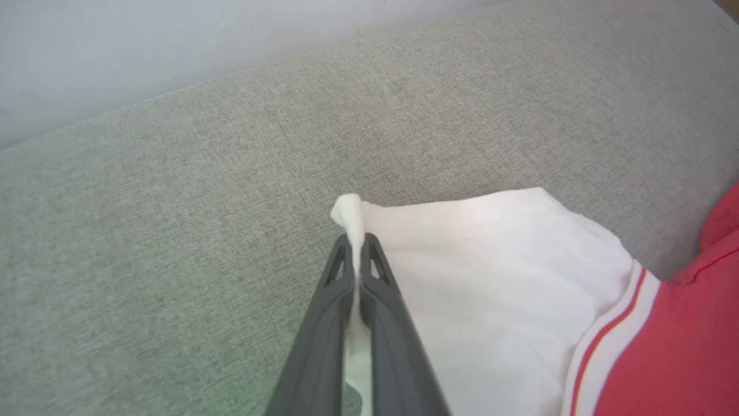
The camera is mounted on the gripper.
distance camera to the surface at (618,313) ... 12.9 cm
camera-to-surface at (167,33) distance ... 21.4 cm
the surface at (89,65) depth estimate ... 20.6 cm
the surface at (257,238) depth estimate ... 12.7 cm
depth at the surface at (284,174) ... 14.1 cm
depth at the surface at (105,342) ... 10.5 cm
